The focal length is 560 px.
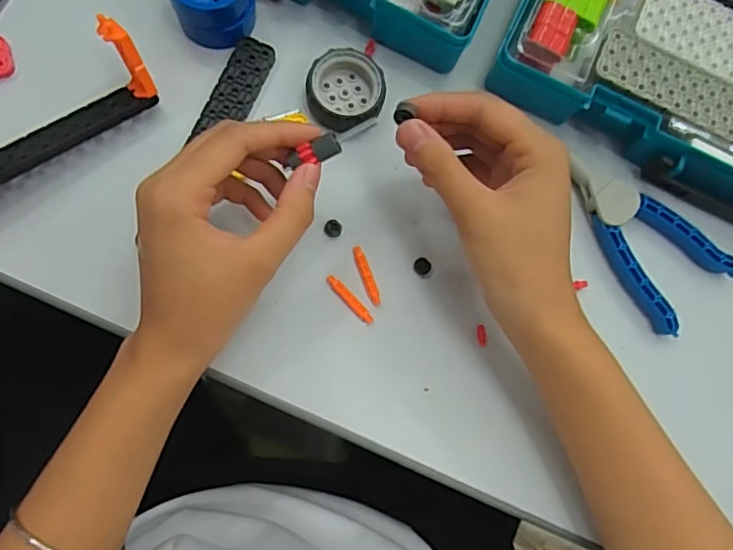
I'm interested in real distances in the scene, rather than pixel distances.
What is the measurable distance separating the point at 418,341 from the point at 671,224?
0.597 ft

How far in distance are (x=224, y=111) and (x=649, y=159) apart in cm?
27.4

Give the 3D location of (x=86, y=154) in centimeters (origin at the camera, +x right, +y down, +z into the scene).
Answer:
(-17.0, -7.3, 34.0)

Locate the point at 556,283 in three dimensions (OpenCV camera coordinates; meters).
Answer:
(0.094, 0.004, 0.278)

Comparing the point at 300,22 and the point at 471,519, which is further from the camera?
the point at 471,519

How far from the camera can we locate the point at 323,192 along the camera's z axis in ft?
1.144

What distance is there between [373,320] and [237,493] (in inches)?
7.30

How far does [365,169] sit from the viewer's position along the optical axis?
35.4cm

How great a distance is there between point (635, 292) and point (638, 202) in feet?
0.191

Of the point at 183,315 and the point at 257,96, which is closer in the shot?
the point at 183,315

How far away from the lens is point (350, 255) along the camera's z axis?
344mm

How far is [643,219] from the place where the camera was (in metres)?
0.363

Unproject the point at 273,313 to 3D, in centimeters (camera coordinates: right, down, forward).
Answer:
(-5.6, 2.3, 33.8)

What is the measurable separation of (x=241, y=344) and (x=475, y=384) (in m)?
0.142

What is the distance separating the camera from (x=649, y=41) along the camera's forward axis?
0.353 meters

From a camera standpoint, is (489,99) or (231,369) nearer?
(489,99)

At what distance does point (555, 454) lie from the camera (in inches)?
13.21

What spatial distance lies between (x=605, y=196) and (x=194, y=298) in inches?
10.17

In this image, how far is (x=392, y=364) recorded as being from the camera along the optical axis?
33.8 cm

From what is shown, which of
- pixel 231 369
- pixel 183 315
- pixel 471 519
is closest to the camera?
pixel 183 315

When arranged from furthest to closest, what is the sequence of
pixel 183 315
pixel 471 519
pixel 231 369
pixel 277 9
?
pixel 471 519, pixel 277 9, pixel 231 369, pixel 183 315

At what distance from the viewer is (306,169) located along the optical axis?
0.285 m

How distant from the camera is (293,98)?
364 mm
